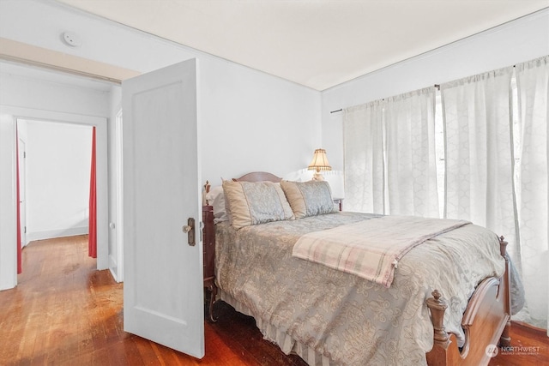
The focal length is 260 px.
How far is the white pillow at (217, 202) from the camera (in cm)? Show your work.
Edge pixels: (213, 186), (218, 222)
Actual span ≈ 35.1 cm
Apparent span = sqrt((218 - 213)^2 + (222 - 186)^2) = 36 px
Depth = focal length * actual span / apparent span = 260 * 35.1 / 36 = 253.5 cm
